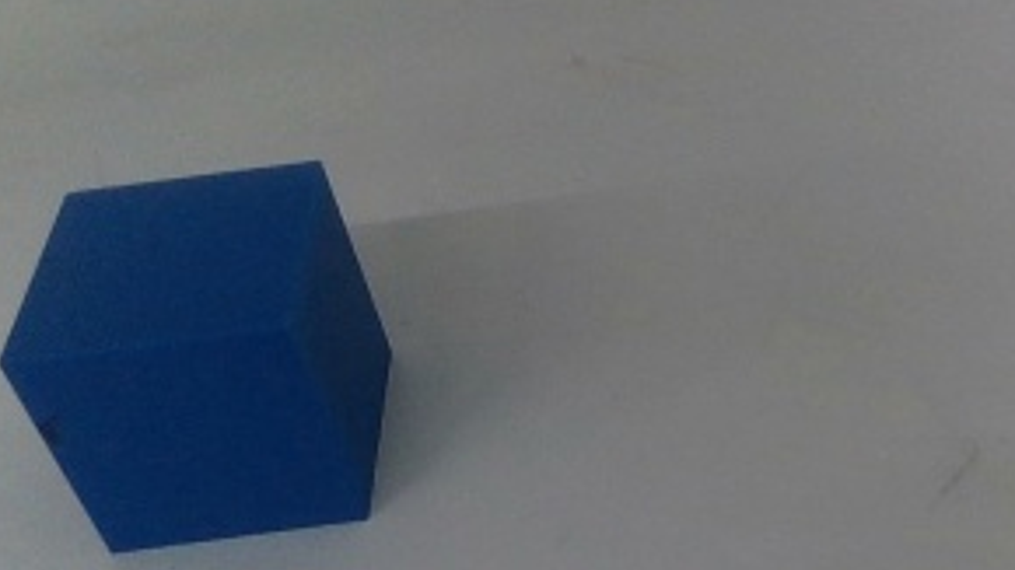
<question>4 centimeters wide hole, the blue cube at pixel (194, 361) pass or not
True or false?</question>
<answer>false</answer>
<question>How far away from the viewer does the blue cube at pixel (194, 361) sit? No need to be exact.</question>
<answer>11 inches</answer>
